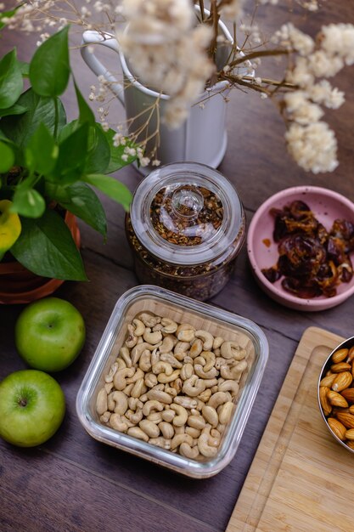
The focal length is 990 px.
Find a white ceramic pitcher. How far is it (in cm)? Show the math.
Position in the image: (140, 97)
Edges: (82, 46), (223, 151)
Span in the image = √((223 − 82)² + (151 − 46)²) = 176 px
Actual span ≈ 16.9 cm
Distance from the camera = focal length × actual span / span in the image = 990 × 16.9 / 176 = 95.1 cm
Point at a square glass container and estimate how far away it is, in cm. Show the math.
Position in the image: (178, 315)
Edges: (119, 448), (219, 308)
Span in the image = √((219 − 119)² + (448 − 308)²) = 172 px
Actual span ≈ 16.5 cm
Distance from the camera = focal length × actual span / span in the image = 990 × 16.5 / 172 = 95.0 cm
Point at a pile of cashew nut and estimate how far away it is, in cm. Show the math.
Position in the image: (172, 387)
Edges: (104, 376), (237, 395)
Span in the image = √((237 − 104)² + (395 − 376)²) = 134 px
Actual span ≈ 12.8 cm
Distance from the camera = focal length × actual span / span in the image = 990 × 12.8 / 134 = 94.6 cm
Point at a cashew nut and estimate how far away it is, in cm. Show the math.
Position in the image: (205, 444)
Edges: (204, 428), (208, 457)
Span in the image = √((208 − 204)² + (457 − 428)²) = 29 px
Actual span ≈ 2.7 cm
Distance from the camera = focal length × actual span / span in the image = 990 × 2.7 / 29 = 92.2 cm
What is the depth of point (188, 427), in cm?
93.0
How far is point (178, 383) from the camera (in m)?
0.943
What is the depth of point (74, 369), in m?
0.997
